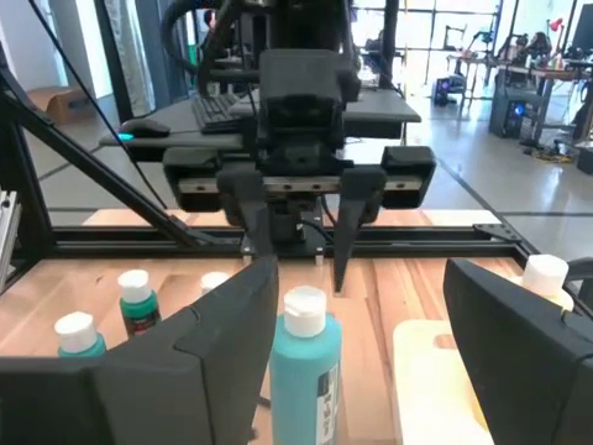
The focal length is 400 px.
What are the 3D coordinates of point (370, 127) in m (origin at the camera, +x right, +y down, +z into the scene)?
(0.179, -0.228, 0.958)

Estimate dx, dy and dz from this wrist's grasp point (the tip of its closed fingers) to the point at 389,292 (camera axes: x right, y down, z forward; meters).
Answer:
(0.107, 0.075, 0.424)

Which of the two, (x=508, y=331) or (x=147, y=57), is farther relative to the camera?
(x=147, y=57)

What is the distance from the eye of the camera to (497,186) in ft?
10.98

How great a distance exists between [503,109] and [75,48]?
495.4cm

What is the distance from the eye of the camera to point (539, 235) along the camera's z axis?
251.2 centimetres

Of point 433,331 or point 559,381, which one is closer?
point 559,381

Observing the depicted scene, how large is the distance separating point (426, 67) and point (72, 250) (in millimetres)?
5011

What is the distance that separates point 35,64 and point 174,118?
4673 mm

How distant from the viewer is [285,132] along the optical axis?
0.27 metres

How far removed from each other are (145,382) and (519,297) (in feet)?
0.22

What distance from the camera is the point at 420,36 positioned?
464.5cm

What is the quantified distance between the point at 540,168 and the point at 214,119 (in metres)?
3.75

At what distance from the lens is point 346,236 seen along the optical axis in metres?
0.25

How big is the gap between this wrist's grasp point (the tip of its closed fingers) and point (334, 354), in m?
0.16

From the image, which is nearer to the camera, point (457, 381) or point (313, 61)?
point (313, 61)

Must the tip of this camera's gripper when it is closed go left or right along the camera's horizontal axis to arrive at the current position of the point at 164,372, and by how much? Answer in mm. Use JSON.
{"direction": "left", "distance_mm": 35}

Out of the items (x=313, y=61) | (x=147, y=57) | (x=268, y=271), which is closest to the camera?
(x=268, y=271)

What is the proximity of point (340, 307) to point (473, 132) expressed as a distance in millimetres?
5033

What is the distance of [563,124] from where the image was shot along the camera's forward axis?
3.96m

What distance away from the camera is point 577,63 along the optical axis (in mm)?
3546

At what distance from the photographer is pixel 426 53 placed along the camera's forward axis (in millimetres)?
4731

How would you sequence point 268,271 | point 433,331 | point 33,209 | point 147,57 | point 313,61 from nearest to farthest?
point 268,271 → point 313,61 → point 433,331 → point 33,209 → point 147,57

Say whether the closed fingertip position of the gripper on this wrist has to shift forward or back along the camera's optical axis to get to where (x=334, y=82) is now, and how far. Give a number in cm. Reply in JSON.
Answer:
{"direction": "forward", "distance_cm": 12.8}

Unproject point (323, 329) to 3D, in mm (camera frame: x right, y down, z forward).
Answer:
(18, 69, 258)

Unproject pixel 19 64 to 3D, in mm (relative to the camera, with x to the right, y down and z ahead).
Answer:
(-3012, -1721, 4618)

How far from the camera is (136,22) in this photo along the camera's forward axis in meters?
4.64
